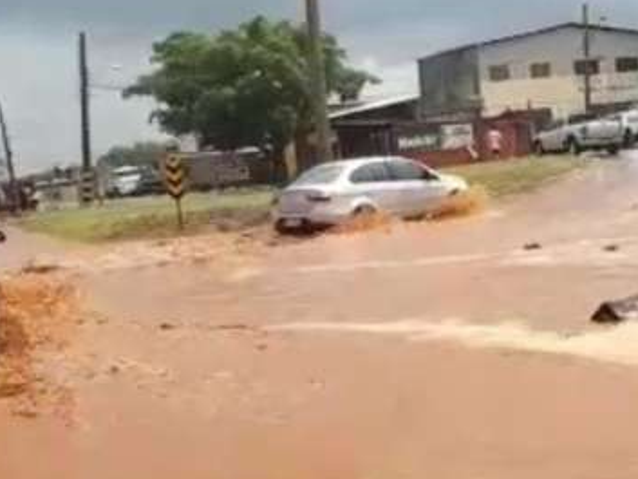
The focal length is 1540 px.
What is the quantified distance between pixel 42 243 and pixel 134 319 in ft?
60.8

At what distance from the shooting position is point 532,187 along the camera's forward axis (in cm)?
3231

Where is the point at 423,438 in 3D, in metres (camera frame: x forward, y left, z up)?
(7.66, -0.52, -0.99)

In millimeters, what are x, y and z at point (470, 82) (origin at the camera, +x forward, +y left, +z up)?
(72947, -7155, 7411)

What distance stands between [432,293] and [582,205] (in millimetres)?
13608

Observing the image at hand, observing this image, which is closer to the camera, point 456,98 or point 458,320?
point 458,320

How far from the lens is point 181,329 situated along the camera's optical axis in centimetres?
1335

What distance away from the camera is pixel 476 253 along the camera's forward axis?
19.7m

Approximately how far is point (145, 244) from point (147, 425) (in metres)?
19.7

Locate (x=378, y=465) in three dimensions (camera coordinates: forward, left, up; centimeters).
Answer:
(705, -27, -103)

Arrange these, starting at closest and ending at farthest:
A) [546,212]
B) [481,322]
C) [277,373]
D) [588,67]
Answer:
[277,373] < [481,322] < [546,212] < [588,67]

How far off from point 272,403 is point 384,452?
5.60 ft

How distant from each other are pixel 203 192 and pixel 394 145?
6.67 m

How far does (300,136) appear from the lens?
56512 mm

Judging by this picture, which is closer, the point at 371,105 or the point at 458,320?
the point at 458,320

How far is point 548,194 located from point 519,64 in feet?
142

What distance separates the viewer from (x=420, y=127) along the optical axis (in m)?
51.4

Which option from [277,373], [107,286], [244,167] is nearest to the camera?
[277,373]

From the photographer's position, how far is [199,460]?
24.3 feet

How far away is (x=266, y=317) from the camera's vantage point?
1440 centimetres

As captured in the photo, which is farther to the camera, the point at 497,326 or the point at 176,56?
the point at 176,56

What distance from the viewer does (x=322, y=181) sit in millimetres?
25838

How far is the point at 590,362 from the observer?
9537mm
